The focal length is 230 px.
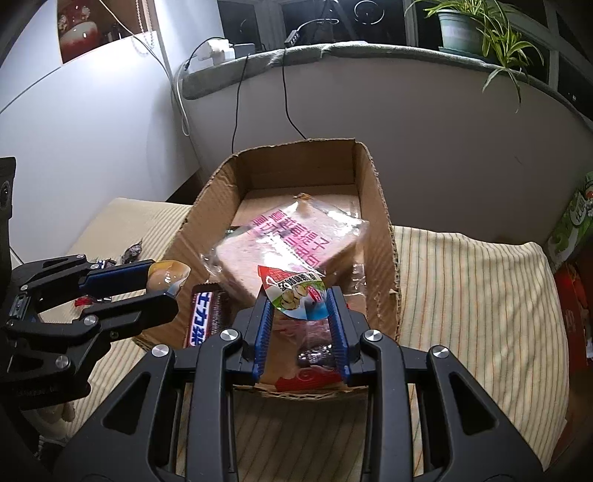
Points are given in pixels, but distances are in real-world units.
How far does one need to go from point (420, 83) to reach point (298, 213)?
1.256 feet

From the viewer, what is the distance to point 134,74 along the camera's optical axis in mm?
376

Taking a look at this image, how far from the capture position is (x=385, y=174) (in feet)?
1.65

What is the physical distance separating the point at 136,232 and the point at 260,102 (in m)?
0.39

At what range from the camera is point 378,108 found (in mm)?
399

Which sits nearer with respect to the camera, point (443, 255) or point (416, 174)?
point (443, 255)

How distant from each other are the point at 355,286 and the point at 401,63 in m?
0.42

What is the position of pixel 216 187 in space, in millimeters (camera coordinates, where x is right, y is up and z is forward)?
(-94, 54, 250)

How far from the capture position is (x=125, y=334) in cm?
7.8

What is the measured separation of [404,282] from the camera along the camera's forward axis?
0.603ft

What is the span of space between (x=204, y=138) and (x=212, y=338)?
66.8 centimetres

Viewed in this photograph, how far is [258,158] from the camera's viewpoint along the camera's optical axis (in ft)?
0.94

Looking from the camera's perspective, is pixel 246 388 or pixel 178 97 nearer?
pixel 246 388

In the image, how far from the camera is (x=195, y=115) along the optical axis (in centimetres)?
55.4

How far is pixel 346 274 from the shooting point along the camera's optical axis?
0.19 meters

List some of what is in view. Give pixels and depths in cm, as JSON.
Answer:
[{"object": "small snack packet", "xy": [293, 297], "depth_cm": 10.6}]

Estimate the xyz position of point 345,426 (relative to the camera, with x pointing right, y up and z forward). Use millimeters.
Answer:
(33, -131, 112)

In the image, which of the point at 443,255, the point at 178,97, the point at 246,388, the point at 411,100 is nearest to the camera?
the point at 246,388
